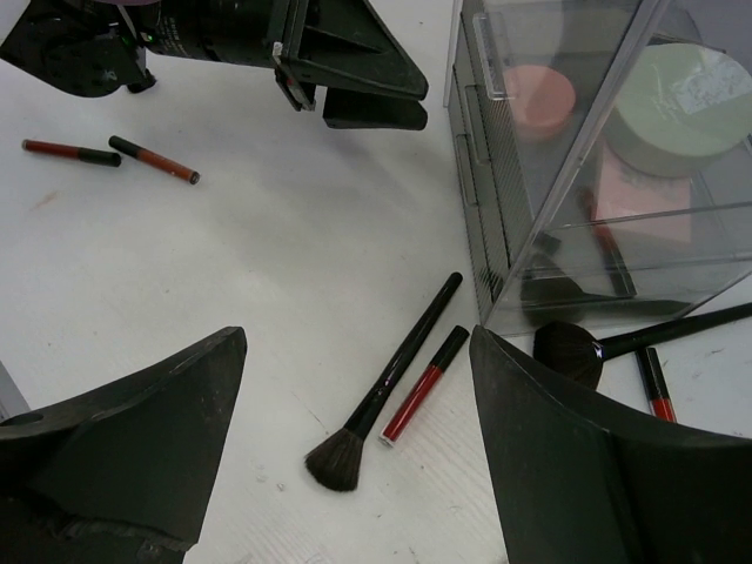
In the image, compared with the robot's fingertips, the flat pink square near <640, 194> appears higher.
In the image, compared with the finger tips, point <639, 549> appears lower.
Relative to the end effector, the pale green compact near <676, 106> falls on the right.
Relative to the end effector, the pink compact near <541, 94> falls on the right.
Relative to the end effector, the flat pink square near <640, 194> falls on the right.
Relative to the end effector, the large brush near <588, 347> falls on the right.
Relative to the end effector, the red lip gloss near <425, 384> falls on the right.
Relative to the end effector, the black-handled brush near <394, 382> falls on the right.
